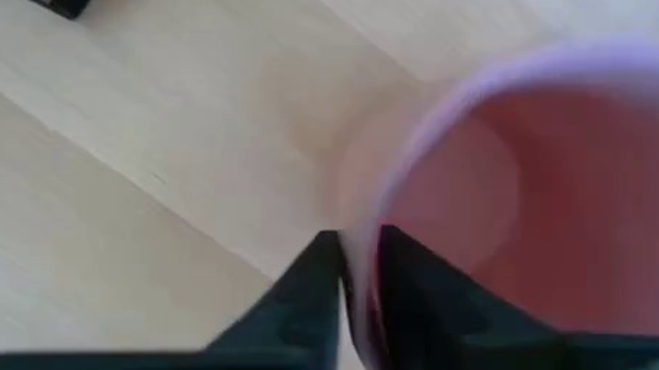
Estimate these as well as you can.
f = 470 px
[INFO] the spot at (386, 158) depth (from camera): 179 millimeters
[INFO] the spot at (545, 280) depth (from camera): 154 millimeters
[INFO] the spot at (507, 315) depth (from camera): 68 millimeters
